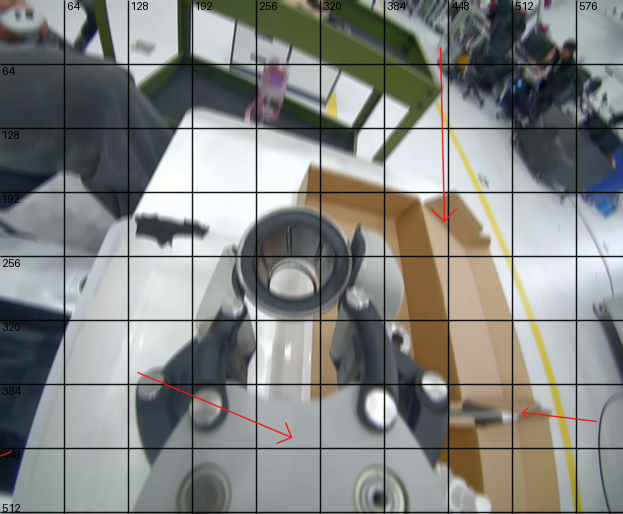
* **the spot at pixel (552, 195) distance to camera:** 2.64 m.
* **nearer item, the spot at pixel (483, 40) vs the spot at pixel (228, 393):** The spot at pixel (228, 393).
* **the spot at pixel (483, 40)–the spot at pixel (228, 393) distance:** 4.78 m.
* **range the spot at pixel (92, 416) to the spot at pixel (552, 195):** 4.16 m.
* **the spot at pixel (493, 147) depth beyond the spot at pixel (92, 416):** 2.38 m.
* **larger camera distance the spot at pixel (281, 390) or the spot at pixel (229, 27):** The spot at pixel (229, 27).
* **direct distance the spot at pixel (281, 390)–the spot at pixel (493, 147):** 3.51 m.
